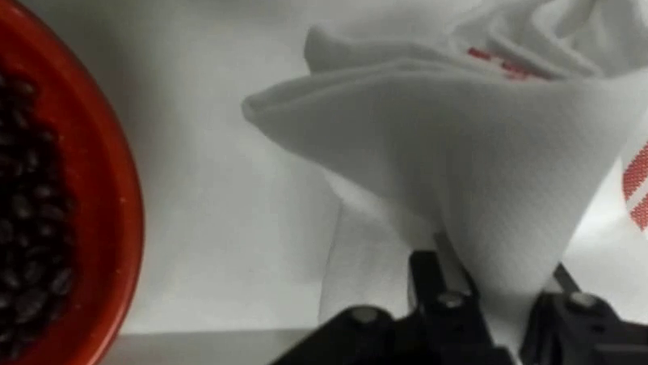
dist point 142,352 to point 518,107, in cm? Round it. 20
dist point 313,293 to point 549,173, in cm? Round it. 16
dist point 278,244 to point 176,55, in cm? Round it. 9
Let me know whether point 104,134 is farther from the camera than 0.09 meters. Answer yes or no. Yes
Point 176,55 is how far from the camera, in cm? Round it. 24
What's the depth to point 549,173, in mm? 134
